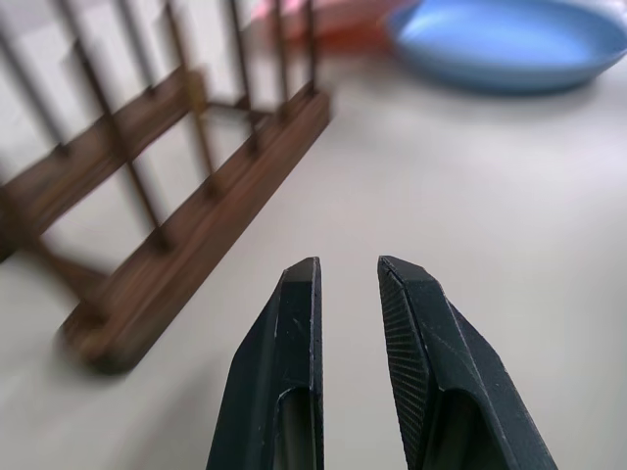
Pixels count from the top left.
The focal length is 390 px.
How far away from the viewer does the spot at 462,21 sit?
Approx. 0.394 m
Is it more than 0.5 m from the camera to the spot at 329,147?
No
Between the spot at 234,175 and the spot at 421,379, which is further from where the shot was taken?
The spot at 234,175
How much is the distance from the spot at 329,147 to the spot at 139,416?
Approx. 0.186 m
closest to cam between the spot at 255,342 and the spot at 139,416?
The spot at 255,342
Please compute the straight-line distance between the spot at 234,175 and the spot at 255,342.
Approx. 0.150 m
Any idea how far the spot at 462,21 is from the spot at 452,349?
Approx. 0.430 m
